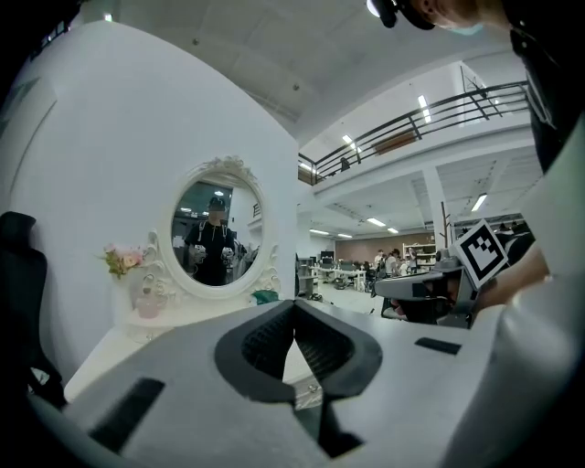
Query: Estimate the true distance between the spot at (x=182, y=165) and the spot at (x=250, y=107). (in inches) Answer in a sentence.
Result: The direct distance between the spot at (x=182, y=165) and the spot at (x=250, y=107) works out to 27.7 inches.
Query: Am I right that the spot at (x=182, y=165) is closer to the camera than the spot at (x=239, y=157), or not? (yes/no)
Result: Yes
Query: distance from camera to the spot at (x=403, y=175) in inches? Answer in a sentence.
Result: The spot at (x=403, y=175) appears at a camera distance of 75.3 inches.
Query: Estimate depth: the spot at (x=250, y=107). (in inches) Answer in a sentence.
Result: The spot at (x=250, y=107) has a depth from the camera of 31.0 inches.
